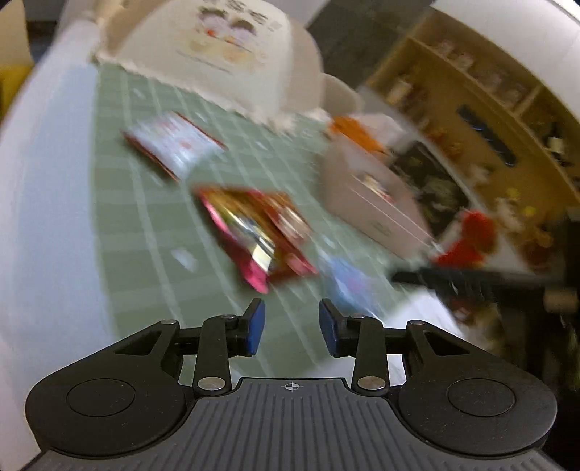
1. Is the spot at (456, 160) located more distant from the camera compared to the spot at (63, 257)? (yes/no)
Yes.
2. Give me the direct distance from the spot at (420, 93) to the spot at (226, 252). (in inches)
70.6
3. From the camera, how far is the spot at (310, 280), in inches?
11.1
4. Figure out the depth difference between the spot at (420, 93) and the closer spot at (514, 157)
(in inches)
13.0
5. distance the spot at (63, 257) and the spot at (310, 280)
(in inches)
9.1
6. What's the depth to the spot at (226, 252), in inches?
9.3
